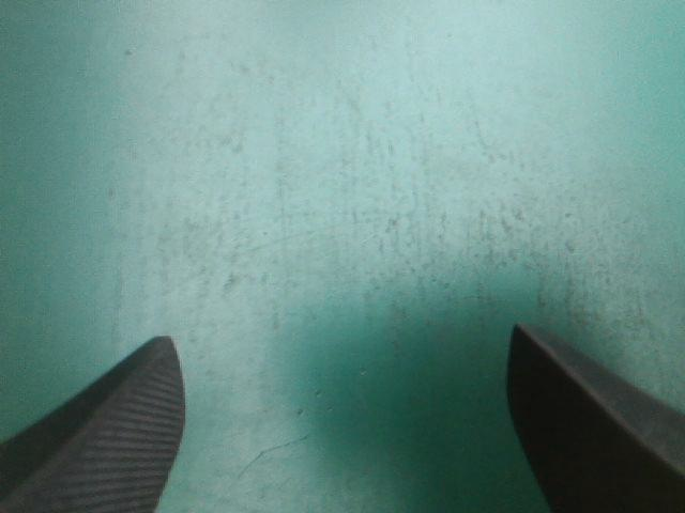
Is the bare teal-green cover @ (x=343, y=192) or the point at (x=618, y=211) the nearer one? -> The bare teal-green cover @ (x=343, y=192) is the nearer one.
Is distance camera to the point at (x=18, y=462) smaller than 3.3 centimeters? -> no
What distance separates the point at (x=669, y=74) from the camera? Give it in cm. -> Around 51.2 centimeters.
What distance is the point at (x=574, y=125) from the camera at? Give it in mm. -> Approximately 443 millimeters.
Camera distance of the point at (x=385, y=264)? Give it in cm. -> Its depth is about 34.0 centimeters.
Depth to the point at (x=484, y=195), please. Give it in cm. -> It's about 38.6 centimeters away.
